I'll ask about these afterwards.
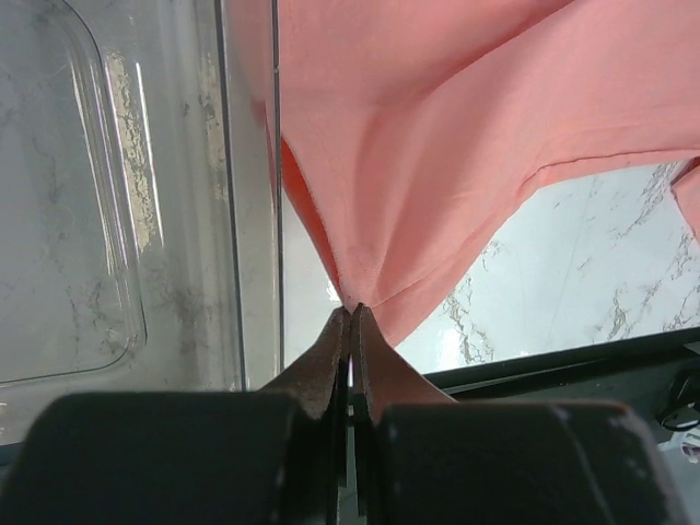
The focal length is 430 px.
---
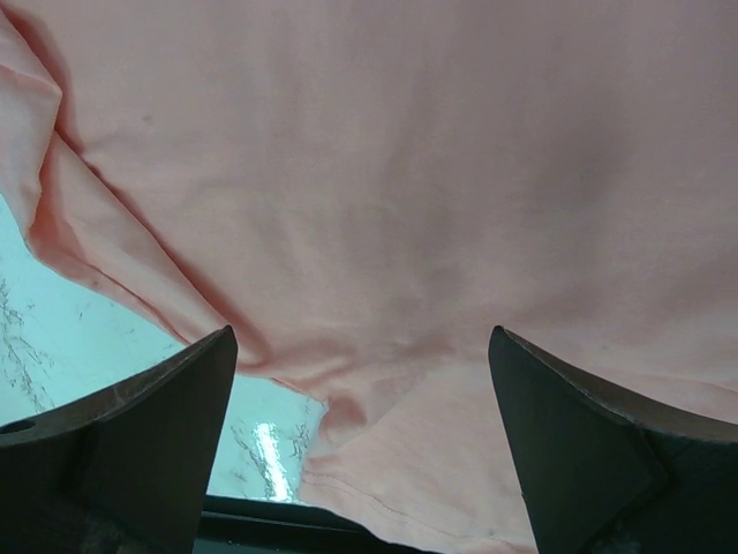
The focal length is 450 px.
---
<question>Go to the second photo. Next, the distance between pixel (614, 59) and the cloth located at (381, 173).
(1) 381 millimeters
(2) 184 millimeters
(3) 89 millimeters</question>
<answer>3</answer>
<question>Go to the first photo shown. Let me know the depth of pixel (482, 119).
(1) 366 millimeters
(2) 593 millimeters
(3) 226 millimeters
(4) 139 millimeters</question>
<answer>3</answer>
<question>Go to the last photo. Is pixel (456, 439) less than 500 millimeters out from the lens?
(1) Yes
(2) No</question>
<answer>1</answer>
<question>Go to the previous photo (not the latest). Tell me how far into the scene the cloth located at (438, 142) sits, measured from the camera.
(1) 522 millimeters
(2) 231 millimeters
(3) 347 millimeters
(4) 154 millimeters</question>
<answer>2</answer>
